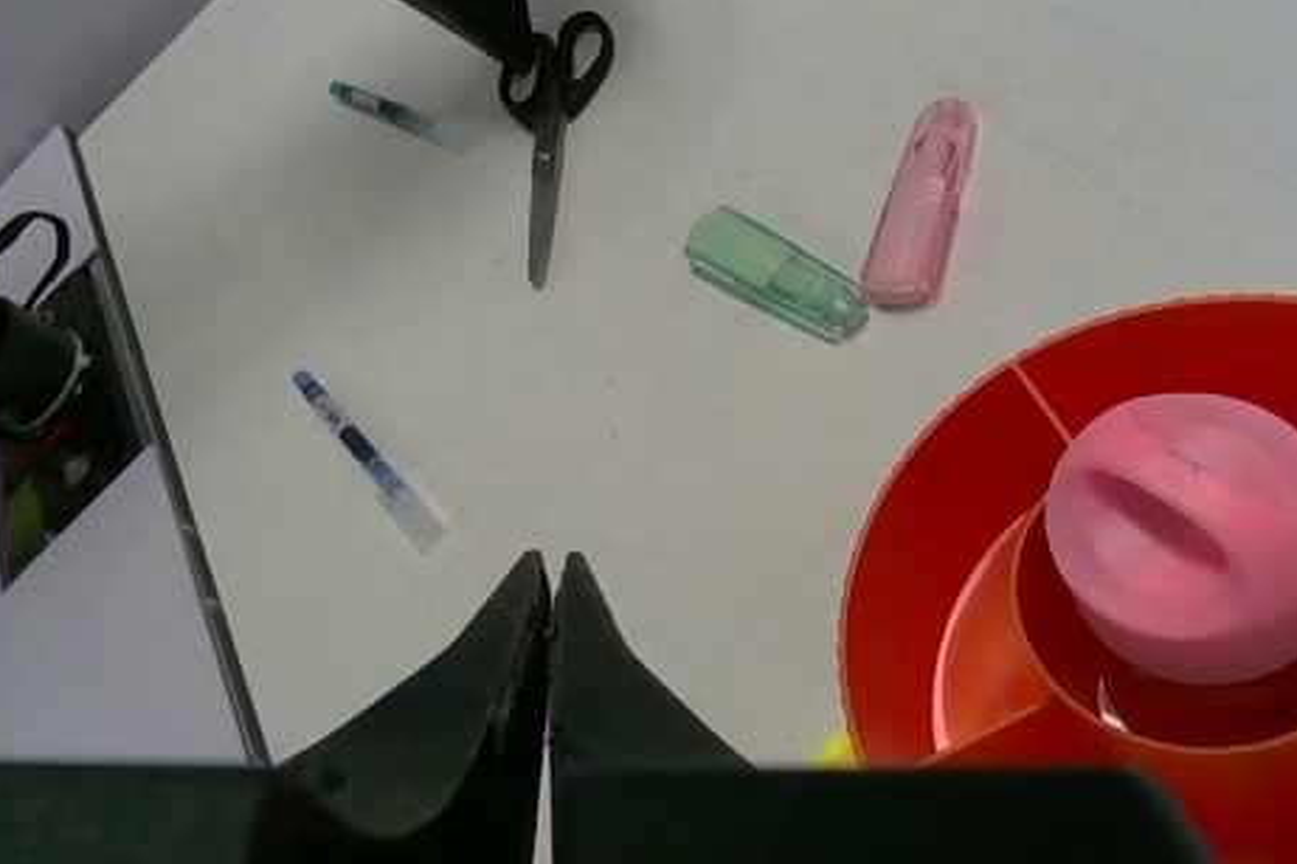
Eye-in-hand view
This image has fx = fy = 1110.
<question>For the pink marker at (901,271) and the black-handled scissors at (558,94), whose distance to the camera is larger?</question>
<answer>Between the pink marker at (901,271) and the black-handled scissors at (558,94), the greater distance from the camera belongs to the black-handled scissors.</answer>
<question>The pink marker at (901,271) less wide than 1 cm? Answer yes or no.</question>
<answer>No</answer>
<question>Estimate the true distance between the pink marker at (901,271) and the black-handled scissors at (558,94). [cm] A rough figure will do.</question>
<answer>Straight-line distance, the pink marker at (901,271) to the black-handled scissors at (558,94): 23 cm.</answer>
